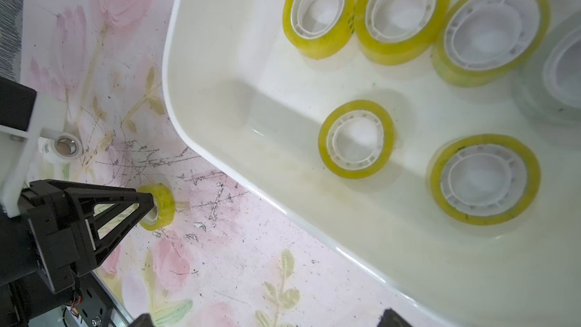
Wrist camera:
Measured against the claw, the yellow tape roll located at (320, 2) lies right.
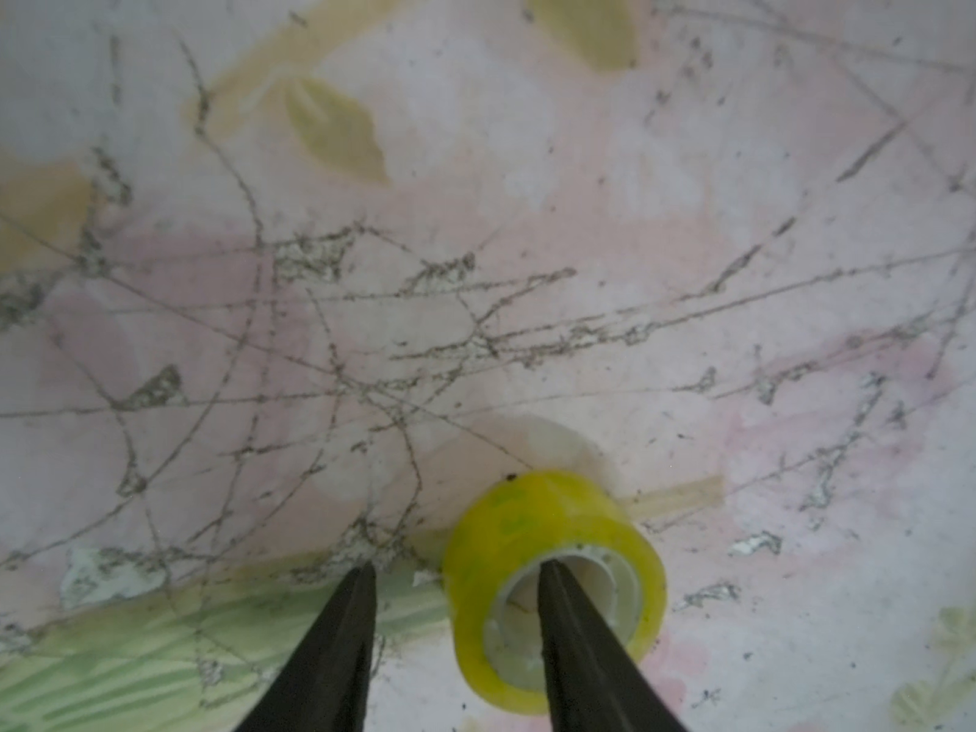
Measured against the claw, the yellow tape roll lies right.
